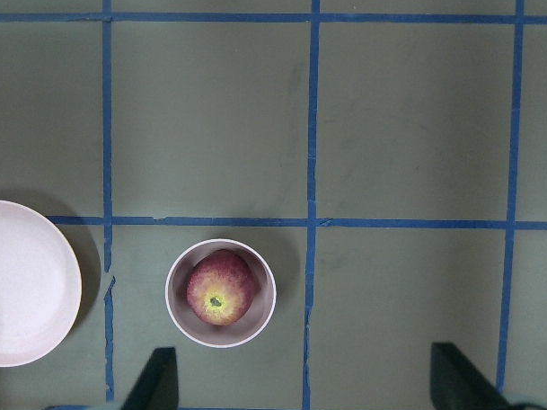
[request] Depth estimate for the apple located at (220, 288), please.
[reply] Approx. 43.3 cm
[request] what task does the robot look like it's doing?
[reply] It looks like a pick-and-place task moving the fruit between the dishes, though the direction isn't clear.
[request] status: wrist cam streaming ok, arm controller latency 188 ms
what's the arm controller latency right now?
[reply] The arm controller latency is 188 ms.
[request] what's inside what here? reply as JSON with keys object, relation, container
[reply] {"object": "red apple", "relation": "in", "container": "small pale pink bowl"}
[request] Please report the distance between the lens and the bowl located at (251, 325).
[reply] Approx. 47.5 cm
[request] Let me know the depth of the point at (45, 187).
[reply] Approx. 49.4 cm
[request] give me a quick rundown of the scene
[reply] A grey surface is marked off into a grid with blue tape. A small round dish holding a red fruit sits in one of the lower cells, and a larger pale plate is partly cut off at the left edge. Dark gripper tips show along the bottom of the frame.
